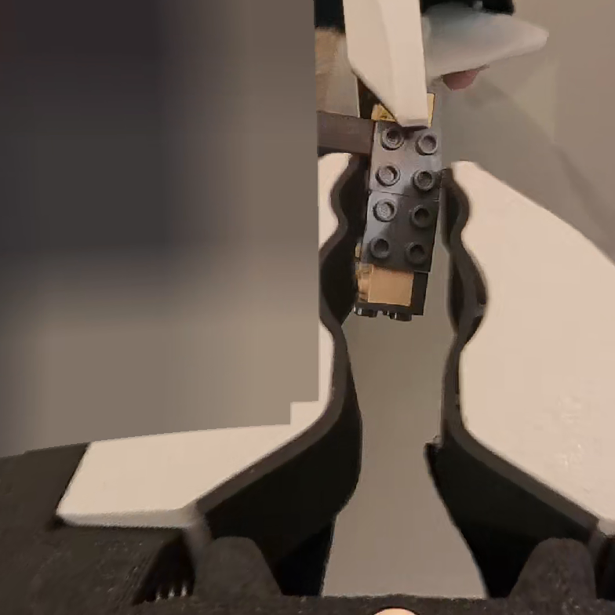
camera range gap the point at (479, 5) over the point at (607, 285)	92 millimeters
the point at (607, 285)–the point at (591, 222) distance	292 millimeters
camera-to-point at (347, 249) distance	104 millimeters
